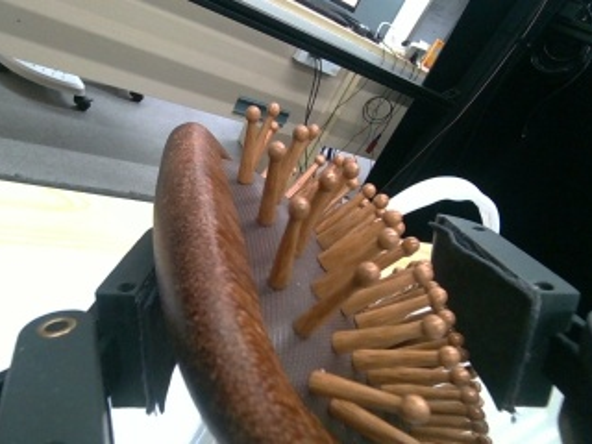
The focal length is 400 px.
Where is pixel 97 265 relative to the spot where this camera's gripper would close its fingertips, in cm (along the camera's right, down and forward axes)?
(-12.7, 2.1, 12.8)

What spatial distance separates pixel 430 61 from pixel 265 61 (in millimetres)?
637

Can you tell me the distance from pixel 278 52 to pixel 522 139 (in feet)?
2.72

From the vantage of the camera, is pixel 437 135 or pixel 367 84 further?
pixel 367 84

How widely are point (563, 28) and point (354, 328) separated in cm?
145.4

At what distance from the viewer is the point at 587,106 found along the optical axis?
3.885ft

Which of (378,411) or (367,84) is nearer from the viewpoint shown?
(378,411)

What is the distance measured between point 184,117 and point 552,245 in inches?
64.05

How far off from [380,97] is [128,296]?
1.60 meters

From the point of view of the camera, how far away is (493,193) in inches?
54.19

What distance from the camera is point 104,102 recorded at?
1.70m

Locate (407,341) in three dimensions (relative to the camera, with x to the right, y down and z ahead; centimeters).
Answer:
(1.7, 1.8, 6.3)

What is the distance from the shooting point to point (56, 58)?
104.8 centimetres

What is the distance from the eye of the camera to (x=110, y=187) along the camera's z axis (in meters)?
1.28

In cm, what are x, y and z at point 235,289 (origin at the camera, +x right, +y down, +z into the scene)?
(-0.7, 0.8, 4.8)

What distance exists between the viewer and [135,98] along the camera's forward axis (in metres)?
1.85

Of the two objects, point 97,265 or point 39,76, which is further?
point 39,76

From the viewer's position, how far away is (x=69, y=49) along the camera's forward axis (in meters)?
1.05

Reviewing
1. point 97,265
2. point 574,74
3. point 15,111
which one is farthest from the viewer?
point 15,111

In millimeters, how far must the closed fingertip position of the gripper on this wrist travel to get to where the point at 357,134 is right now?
1586

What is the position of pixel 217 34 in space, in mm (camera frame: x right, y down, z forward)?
(-233, -554, 1163)

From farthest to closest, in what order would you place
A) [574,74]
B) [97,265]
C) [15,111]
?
1. [15,111]
2. [574,74]
3. [97,265]

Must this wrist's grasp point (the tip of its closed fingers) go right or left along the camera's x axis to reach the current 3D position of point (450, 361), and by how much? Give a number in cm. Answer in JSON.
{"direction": "right", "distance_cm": 2.0}

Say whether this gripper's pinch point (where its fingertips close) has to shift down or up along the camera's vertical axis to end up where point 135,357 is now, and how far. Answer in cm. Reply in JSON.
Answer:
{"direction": "down", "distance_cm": 1.7}

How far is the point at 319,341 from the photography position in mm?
61

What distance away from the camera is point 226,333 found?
0.04 meters

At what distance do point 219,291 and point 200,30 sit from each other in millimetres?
1260
